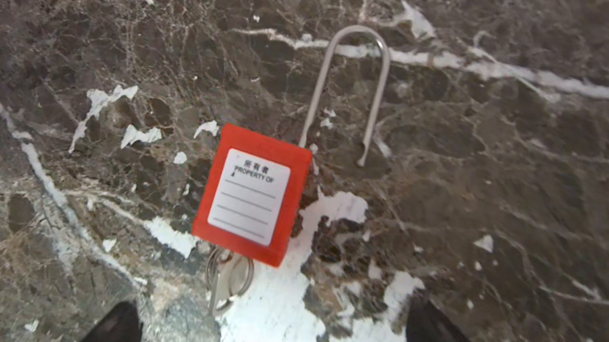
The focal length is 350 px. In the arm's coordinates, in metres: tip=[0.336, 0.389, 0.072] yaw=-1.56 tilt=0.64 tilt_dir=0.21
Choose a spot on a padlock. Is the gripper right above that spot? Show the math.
Padlock: at (250, 203)
Spot straight below the gripper: (287, 265)
Gap right in the picture ≈ -0.013 m
Gap up in the picture ≈ 0.026 m
Picture right, in the arm's axes = (cos(yaw), sin(yaw)) = (cos(-1.56), sin(-1.56)) = (0.011, -1.000)
Picture up, in the arm's axes = (-sin(yaw), cos(yaw)) = (1.000, 0.011)
Move = gap right × picture right + gap up × picture up = -0.013 × (0.011, -1.000) + 0.026 × (1.000, 0.011) = (0.026, 0.013) m
Goal = tip + move = (0.336, 0.389) + (0.026, 0.013) = (0.362, 0.402) m
Distance to move = √(0.026² + 0.013²) = 0.029 m
Lined up (within 0.02 m)? 0.029 ≥ 0.02, so no
